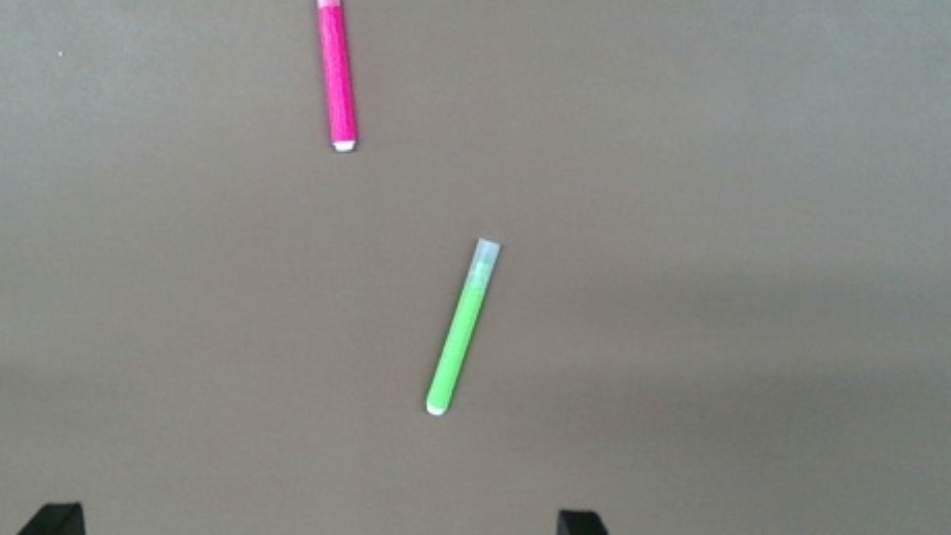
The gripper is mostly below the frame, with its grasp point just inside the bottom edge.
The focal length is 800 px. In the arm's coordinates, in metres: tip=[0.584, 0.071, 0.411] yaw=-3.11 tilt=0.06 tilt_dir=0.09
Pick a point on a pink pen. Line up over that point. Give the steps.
Pink pen: at (336, 50)
Where the gripper would land: (394, 252)
Error right in the picture ≈ -0.038 m
Error up in the picture ≈ 0.140 m
Picture right, in the arm's axes = (cos(yaw), sin(yaw)) = (cos(-3.11), sin(-3.11)) = (-1.000, -0.032)
Picture up, in the arm's axes = (-sin(yaw), cos(yaw)) = (0.032, -1.000)
Move = error right · picture right + error up · picture up = -0.038 · (-1.000, -0.032) + 0.140 · (0.032, -1.000) = (0.042, -0.139) m
Goal = tip + move = (0.584, 0.071) + (0.042, -0.139) = (0.626, -0.068) m
Length of the move = √(0.042² + (-0.139)²) = 0.145 m
Lined up before moving (within 0.02 m)? 0.145 ≥ 0.02, so no
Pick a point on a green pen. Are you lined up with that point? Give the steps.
Green pen: at (460, 326)
Where the gripper would land: (394, 252)
Error right in the picture ≈ 0.046 m
Error up in the picture ≈ -0.052 m
Picture right, in the arm's axes = (cos(yaw), sin(yaw)) = (cos(-3.11), sin(-3.11)) = (-1.000, -0.032)
Picture up, in the arm's axes = (-sin(yaw), cos(yaw)) = (0.032, -1.000)
Move = error right · picture right + error up · picture up = 0.046 · (-1.000, -0.032) + (-0.052) · (0.032, -1.000) = (-0.048, 0.051) m
Goal = tip + move = (0.584, 0.071) + (-0.048, 0.051) = (0.536, 0.122) m
Length of the move = √((-0.048)² + 0.051²) = 0.070 m
Lined up (within 0.02 m)? 0.070 ≥ 0.02, so no
